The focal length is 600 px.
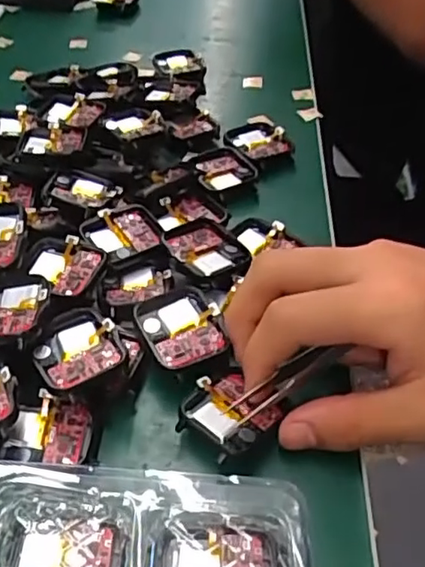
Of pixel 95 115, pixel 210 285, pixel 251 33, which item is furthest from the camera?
pixel 251 33

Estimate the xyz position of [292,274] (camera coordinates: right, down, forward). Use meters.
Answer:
(0.032, -0.003, 0.250)

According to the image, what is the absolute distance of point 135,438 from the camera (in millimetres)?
255

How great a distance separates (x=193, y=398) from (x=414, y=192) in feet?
1.699

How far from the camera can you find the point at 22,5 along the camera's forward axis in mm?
612

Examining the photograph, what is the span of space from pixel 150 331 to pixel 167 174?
14.2cm

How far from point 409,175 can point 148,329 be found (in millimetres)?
498

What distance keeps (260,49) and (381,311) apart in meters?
0.431

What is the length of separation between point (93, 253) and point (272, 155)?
0.529ft

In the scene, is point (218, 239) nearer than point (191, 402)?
No

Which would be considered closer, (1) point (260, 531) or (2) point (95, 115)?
(1) point (260, 531)

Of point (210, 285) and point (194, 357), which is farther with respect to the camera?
point (210, 285)

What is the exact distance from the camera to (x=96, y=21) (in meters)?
0.601

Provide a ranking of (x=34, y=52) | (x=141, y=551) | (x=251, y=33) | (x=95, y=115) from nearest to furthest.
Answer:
(x=141, y=551), (x=95, y=115), (x=34, y=52), (x=251, y=33)

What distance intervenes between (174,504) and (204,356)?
0.072m

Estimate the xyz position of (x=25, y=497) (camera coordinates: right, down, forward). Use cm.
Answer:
(-7.0, 8.0, 21.4)

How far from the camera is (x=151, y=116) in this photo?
40.0cm

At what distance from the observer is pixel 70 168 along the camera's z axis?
36.4 centimetres

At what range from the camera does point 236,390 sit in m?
0.265

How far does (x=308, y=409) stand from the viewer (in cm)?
24.3

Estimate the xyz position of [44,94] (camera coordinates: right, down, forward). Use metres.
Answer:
(-0.127, -0.141, 0.454)

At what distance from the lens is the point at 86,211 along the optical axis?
1.089 feet

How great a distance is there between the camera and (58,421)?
25.0 centimetres
